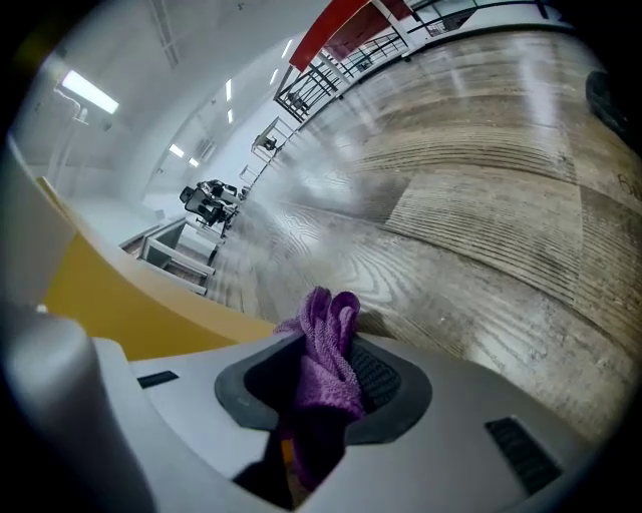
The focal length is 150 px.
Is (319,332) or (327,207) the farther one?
(327,207)

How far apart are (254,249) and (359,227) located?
41.5 centimetres

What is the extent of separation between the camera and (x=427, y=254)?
4.25 inches

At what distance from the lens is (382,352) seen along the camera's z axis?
0.071 metres

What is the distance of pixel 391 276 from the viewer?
0.123 metres

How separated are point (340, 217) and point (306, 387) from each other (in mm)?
197

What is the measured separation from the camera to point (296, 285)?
0.710 feet

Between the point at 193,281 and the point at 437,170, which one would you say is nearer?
the point at 437,170

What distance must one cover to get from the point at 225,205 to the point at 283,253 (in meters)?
3.322

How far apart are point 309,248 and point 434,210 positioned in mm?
174

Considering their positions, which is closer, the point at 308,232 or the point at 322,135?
the point at 308,232

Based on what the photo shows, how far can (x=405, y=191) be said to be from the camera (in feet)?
0.491

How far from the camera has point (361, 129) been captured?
32.8 cm

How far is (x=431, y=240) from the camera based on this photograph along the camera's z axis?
0.110 metres

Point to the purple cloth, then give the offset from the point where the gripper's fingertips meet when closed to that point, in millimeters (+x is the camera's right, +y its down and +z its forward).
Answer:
(330, 346), offset (10, 6, -16)

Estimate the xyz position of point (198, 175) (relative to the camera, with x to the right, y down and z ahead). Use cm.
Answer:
(-395.7, -250.4, 353.0)

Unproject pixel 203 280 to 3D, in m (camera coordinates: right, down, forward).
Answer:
(-1.983, 0.387, 2.040)

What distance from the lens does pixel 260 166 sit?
13.124 ft
